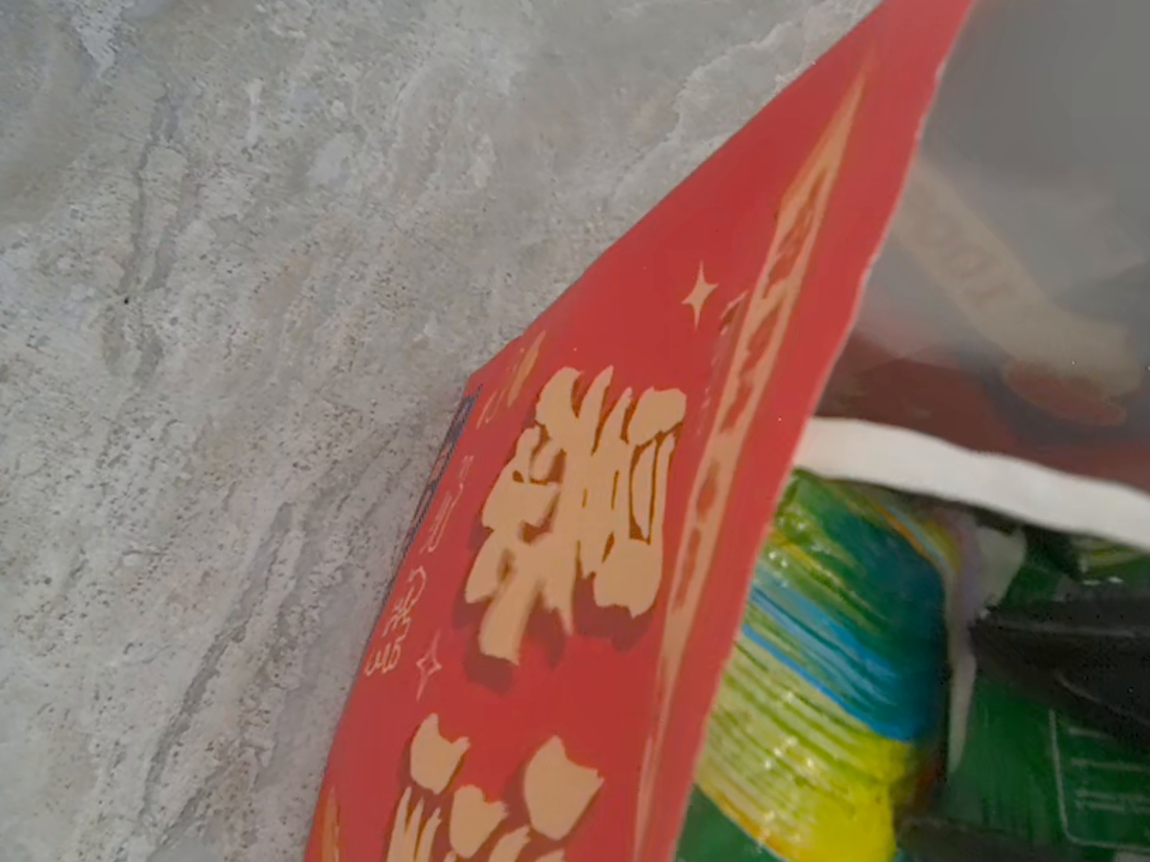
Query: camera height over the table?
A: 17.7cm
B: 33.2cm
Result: B
